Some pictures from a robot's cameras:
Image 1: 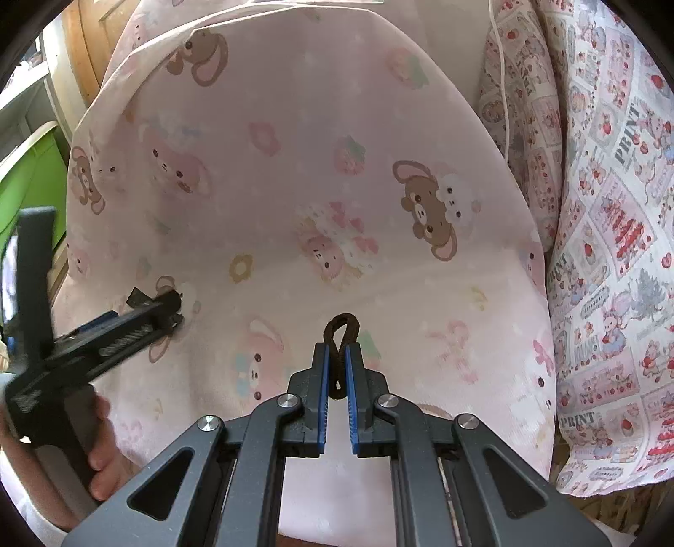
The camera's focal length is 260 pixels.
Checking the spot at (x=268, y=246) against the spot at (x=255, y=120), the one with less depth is the spot at (x=255, y=120).
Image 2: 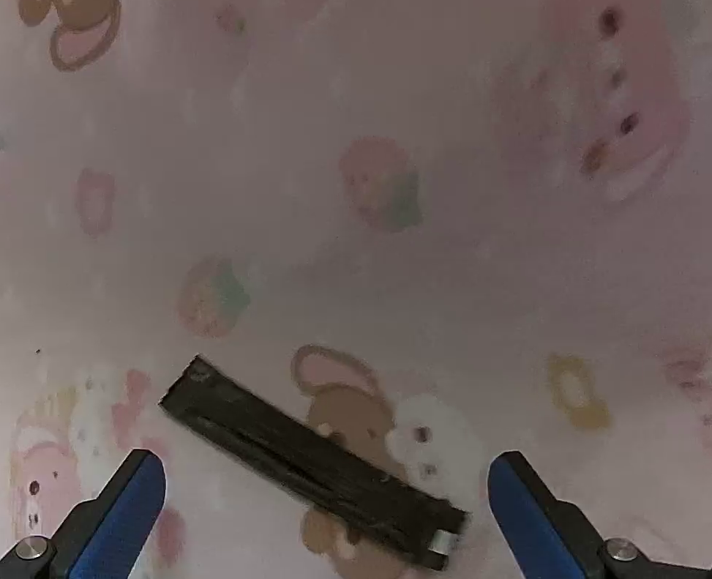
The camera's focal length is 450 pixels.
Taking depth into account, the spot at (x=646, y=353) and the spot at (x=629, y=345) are 1.1 centimetres apart.
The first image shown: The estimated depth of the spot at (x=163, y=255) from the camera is 23.9 centimetres.
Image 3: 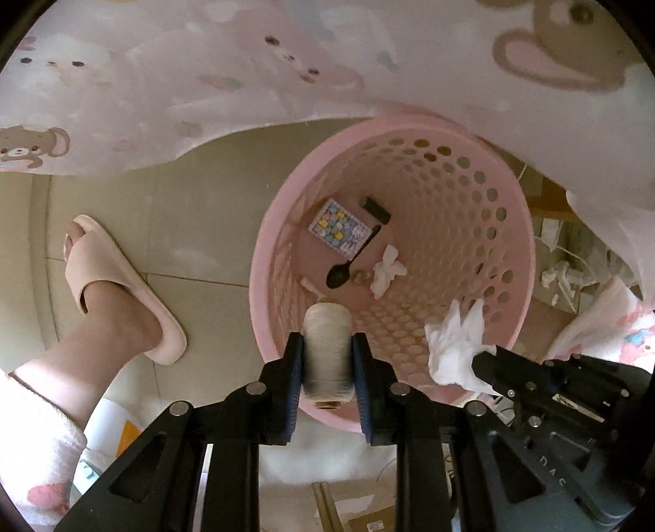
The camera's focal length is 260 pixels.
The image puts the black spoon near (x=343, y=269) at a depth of 36.6 centimetres.
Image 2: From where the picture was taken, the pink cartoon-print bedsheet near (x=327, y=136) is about 13.3 centimetres away.
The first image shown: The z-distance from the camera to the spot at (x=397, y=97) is 14.2 centimetres.
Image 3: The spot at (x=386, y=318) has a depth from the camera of 34.1 centimetres.
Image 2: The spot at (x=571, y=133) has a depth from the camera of 11.0 centimetres.
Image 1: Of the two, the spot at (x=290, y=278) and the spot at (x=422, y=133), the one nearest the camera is the spot at (x=422, y=133).
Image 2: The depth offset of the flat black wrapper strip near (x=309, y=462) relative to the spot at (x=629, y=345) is -3.5 centimetres.
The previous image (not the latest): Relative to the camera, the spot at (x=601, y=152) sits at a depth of 11.2 centimetres.
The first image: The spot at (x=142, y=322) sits 11.8 centimetres from the camera.
